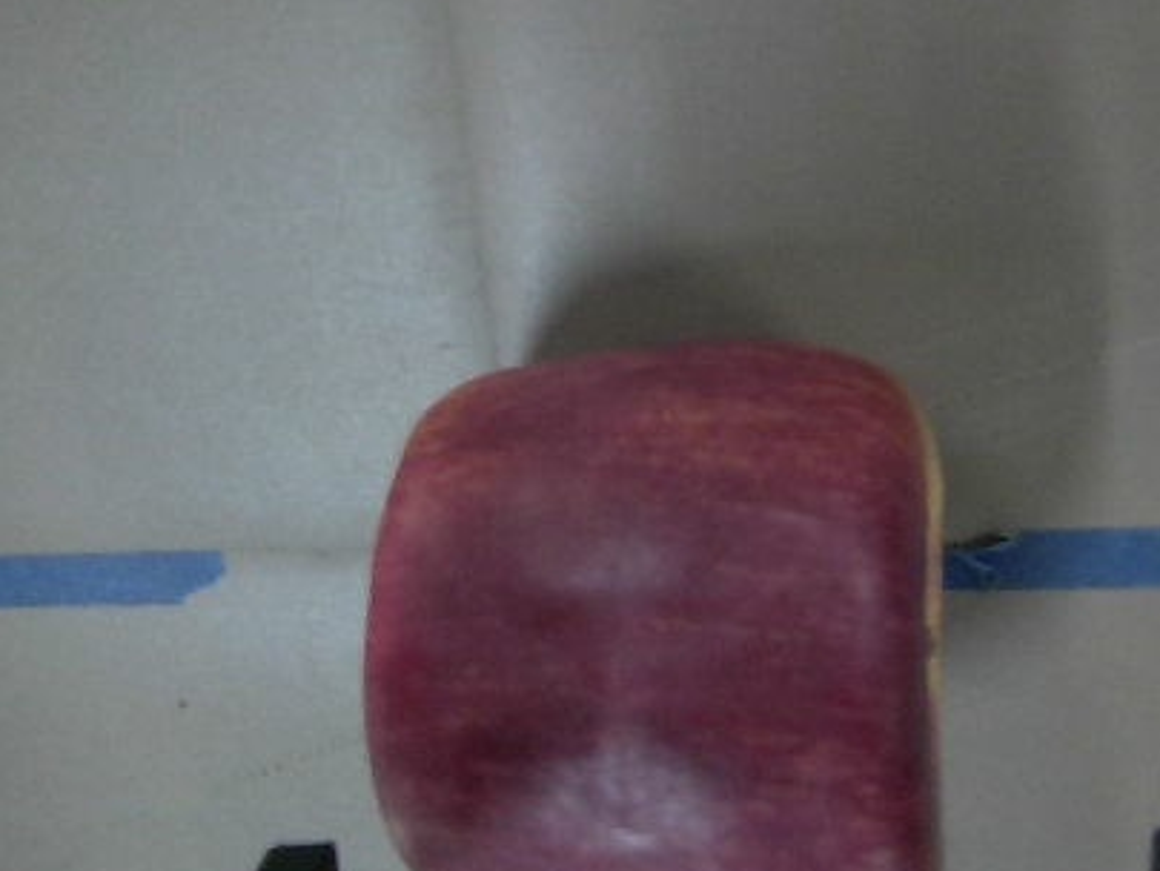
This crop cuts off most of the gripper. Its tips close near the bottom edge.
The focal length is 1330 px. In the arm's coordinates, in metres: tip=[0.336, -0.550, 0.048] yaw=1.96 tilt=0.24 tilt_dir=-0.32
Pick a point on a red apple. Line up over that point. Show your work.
Red apple: pixel (654, 571)
Where the gripper would land: (736, 866)
Error right in the picture ~ -0.008 m
Error up in the picture ~ 0.042 m
Picture right, in the arm's axes = (cos(yaw), sin(yaw)) = (cos(1.96), sin(1.96)) = (-0.379, 0.925)
Picture up, in the arm's axes = (-sin(yaw), cos(yaw)) = (-0.925, -0.379)
Move = error right * picture right + error up * picture up = -0.008 * (-0.379, 0.925) + 0.042 * (-0.925, -0.379) = (-0.036, -0.023) m
Target = tip + move = (0.336, -0.550) + (-0.036, -0.023) = (0.300, -0.573) m
Length of the move = sqrt((-0.036)**2 + (-0.023)**2) = 0.043 m
Lined up before moving (within 0.02 m)? 0.043 >= 0.02, so no
